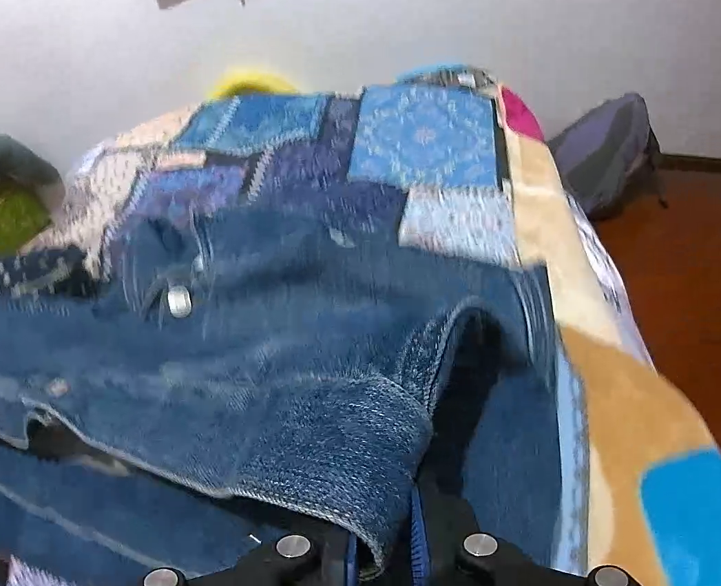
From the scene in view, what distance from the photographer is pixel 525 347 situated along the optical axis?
18.7 cm

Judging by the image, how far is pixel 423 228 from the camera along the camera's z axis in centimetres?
44.0

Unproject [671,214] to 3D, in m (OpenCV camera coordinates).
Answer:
(1.037, -0.312, 1.145)

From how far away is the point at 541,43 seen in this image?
110.4 centimetres

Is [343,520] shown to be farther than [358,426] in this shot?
No

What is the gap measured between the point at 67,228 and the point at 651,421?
704mm

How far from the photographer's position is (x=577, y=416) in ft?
0.62

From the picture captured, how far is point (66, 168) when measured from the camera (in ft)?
4.33

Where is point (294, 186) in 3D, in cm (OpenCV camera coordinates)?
(-8.3, -13.5, 51.9)

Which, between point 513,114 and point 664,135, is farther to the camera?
point 664,135

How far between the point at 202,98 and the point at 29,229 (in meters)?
0.84

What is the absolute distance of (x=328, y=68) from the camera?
120.6cm

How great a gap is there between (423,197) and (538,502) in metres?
0.39

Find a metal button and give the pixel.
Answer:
[178,299]

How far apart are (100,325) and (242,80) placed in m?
1.19

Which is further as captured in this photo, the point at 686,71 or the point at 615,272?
the point at 686,71

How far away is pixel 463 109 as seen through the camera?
56.8 cm

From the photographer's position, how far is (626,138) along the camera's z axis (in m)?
1.01

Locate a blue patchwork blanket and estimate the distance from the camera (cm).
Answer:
(425, 144), 54.3 cm
